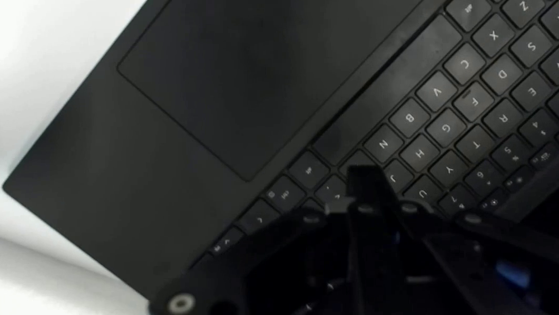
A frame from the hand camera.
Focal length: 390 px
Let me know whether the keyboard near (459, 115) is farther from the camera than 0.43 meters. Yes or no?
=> No.
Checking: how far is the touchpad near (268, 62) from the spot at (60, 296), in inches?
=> 7.0
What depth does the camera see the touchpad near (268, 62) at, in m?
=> 0.193
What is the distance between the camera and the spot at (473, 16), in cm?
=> 18.4
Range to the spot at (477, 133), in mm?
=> 201
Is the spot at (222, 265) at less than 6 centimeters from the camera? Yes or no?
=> No.
